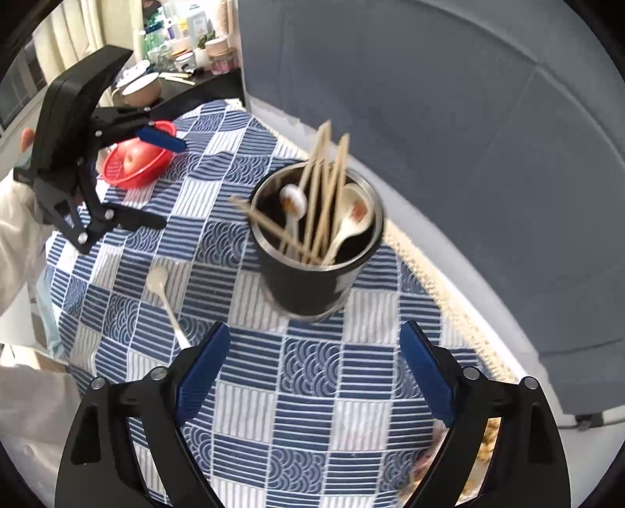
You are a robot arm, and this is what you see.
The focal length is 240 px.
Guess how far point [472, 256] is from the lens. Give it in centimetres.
Point [472, 256] sits about 31.8 centimetres away.
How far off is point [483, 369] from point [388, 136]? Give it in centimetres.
38.1 centimetres
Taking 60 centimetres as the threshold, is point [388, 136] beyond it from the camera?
no
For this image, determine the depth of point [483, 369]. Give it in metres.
About 0.269 metres from the camera.
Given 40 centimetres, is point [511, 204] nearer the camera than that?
yes
